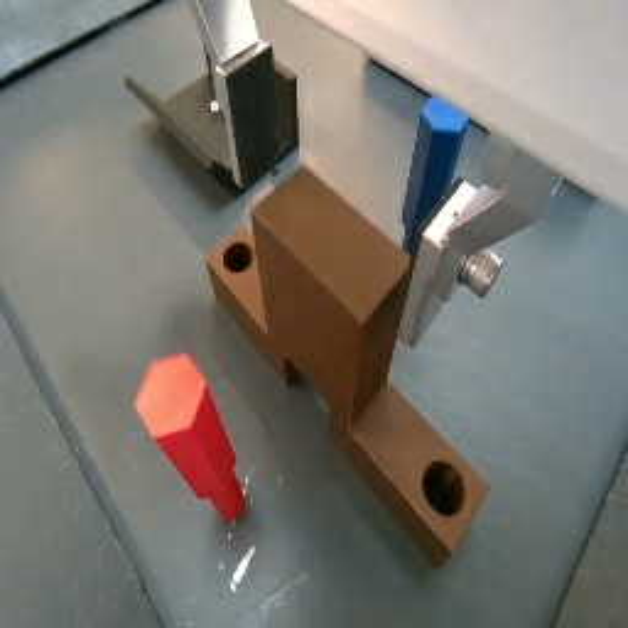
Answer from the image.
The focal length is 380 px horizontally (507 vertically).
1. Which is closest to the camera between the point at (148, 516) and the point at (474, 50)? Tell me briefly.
I'd say the point at (474, 50).
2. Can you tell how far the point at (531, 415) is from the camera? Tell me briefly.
Roughly 220 millimeters.
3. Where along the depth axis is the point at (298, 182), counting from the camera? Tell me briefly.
162 millimeters, roughly.
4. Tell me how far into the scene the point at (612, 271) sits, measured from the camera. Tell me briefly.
That's 263 millimeters.
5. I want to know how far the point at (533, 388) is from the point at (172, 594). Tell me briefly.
217 millimeters or so.
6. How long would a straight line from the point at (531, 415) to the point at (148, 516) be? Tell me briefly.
roughly 218 millimeters
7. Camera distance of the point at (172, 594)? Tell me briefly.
The point at (172, 594) sits about 186 millimeters away.
